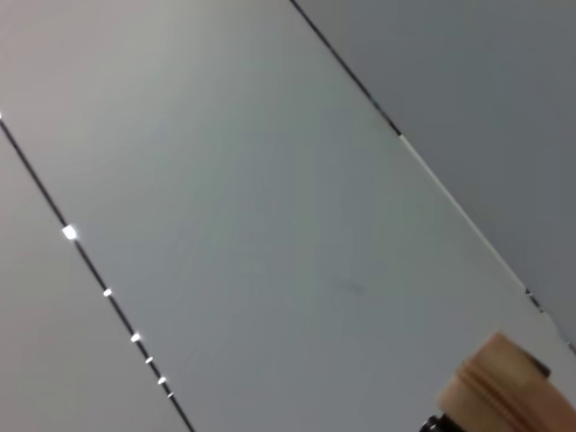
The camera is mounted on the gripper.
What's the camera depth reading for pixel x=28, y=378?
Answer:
779 millimeters
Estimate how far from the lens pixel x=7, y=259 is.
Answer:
821 millimeters
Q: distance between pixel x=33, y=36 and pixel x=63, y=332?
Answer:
382 millimeters
